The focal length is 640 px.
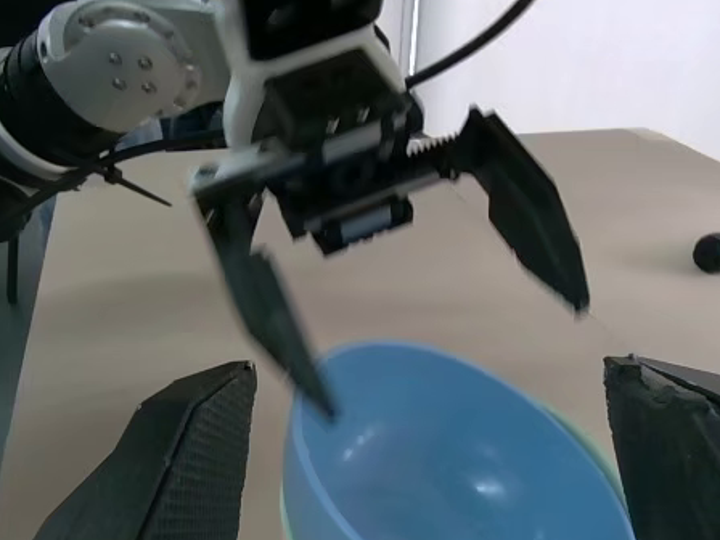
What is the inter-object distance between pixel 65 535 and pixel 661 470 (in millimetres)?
70

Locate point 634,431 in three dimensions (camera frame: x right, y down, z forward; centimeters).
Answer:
(3.9, 2.3, 8.8)

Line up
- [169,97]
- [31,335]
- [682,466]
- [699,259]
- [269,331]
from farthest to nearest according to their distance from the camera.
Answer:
1. [699,259]
2. [31,335]
3. [169,97]
4. [269,331]
5. [682,466]

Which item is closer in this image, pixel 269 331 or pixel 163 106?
pixel 269 331

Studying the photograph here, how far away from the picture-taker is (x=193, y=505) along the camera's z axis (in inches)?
2.80

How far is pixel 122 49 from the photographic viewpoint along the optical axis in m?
0.243

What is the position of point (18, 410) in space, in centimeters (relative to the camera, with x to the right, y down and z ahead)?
(-18.4, 7.6, 33.8)

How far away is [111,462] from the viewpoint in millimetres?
68

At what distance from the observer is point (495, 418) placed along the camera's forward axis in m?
0.283

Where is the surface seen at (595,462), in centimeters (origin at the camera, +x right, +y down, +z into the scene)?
(9.7, 7.9, 25.5)

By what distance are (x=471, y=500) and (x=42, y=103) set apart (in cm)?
25.2

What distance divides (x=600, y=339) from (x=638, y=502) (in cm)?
37.0

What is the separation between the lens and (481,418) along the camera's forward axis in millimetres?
286

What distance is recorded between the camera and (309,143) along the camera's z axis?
18.4cm

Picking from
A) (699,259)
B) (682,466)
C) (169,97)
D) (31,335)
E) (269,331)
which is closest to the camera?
(682,466)

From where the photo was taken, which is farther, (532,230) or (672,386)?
(532,230)

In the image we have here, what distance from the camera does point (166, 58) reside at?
24.6 centimetres

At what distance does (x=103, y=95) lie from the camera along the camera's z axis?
0.258 metres

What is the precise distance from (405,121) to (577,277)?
0.069 metres

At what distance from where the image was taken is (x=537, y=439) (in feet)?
0.892

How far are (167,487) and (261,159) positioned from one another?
140 millimetres

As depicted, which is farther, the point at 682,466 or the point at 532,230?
the point at 532,230
